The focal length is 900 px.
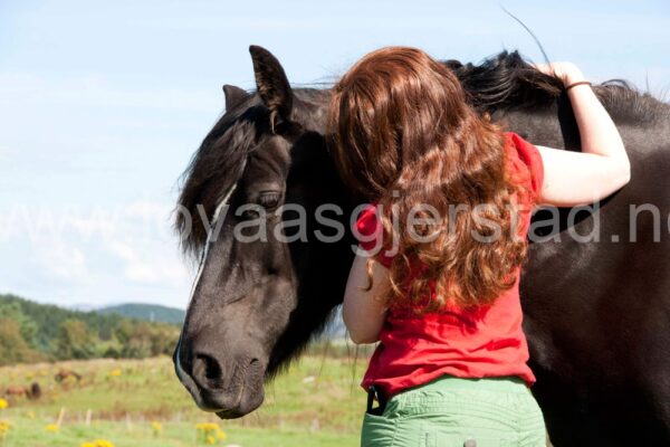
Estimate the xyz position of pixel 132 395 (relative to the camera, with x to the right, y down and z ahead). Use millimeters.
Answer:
(-6153, 5204, 27312)

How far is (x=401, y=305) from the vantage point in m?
2.63

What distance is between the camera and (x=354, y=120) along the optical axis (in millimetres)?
2650

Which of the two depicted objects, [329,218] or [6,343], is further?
[6,343]

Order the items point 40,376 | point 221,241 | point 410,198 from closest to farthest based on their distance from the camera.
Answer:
1. point 410,198
2. point 221,241
3. point 40,376

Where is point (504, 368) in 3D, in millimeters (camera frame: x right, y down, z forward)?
(494, 423, 2629)

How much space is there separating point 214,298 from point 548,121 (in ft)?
5.06

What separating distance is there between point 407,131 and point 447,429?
852mm

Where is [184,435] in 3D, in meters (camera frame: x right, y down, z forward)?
(-2.23, 3.14, 13.34)

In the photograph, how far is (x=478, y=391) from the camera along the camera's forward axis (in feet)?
8.45

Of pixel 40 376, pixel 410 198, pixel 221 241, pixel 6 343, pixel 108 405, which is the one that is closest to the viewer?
pixel 410 198

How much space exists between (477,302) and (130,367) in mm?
30756

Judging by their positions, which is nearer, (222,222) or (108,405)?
(222,222)

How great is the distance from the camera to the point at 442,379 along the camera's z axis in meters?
2.58

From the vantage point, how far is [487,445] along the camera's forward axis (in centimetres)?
250

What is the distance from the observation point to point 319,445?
14.2 m

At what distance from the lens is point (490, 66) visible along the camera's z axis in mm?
3795

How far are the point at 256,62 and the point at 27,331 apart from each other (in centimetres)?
4259

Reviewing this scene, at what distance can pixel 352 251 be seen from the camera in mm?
3473

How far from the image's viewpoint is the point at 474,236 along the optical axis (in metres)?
2.56

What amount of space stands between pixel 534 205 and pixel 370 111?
61 cm

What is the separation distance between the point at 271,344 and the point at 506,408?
1.05m

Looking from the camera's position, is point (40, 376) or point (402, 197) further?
point (40, 376)
